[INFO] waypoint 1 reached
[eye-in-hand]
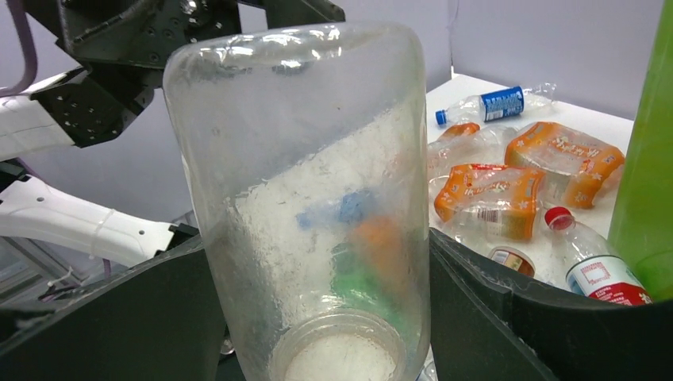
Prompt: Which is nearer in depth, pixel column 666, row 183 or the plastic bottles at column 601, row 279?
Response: pixel column 666, row 183

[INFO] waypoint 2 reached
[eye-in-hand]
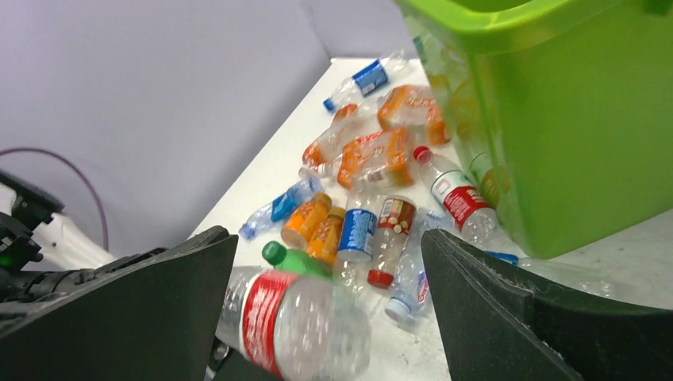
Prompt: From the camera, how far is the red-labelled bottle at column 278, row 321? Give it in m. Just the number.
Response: 0.220

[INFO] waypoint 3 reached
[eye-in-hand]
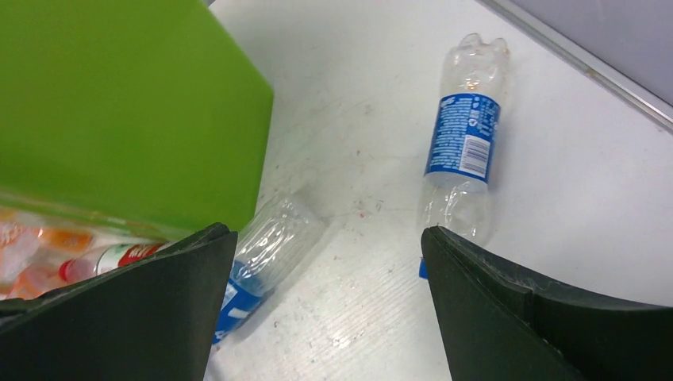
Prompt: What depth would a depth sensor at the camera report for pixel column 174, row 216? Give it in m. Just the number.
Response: 0.314

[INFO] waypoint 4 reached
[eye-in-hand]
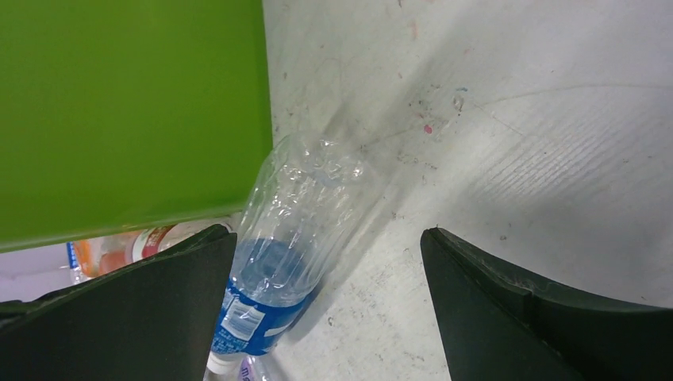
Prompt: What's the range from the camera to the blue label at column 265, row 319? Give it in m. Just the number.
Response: 0.217

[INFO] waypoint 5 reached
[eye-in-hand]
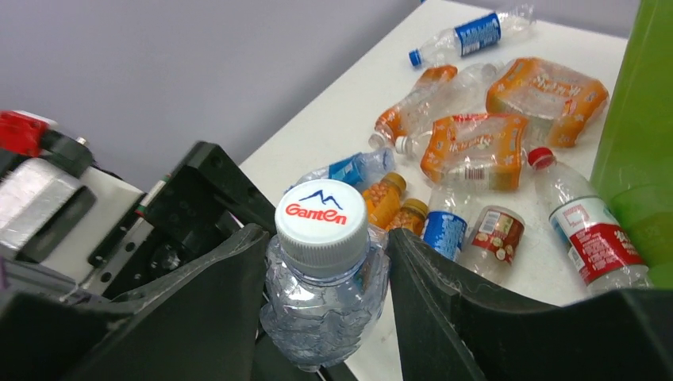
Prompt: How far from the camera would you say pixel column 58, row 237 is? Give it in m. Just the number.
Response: 0.170

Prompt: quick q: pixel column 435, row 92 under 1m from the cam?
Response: Yes.

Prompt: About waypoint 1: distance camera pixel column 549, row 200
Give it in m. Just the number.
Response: 0.511

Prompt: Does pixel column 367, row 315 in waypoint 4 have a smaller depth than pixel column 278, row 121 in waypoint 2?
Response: Yes.

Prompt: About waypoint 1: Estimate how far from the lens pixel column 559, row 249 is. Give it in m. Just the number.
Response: 0.461

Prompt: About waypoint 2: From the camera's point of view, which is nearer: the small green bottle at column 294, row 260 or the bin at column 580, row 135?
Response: bin

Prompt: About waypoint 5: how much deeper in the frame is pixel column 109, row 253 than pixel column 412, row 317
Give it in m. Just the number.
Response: 0.092

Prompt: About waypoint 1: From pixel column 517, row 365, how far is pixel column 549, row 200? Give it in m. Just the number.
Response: 0.523

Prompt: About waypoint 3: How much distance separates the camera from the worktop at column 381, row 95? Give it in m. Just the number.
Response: 0.411

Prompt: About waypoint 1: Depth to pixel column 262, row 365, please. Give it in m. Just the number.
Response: 0.103

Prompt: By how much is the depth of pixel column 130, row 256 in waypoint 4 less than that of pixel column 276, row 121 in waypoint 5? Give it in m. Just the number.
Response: 0.454

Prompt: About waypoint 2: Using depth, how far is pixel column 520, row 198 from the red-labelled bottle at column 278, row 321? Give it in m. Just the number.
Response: 0.286

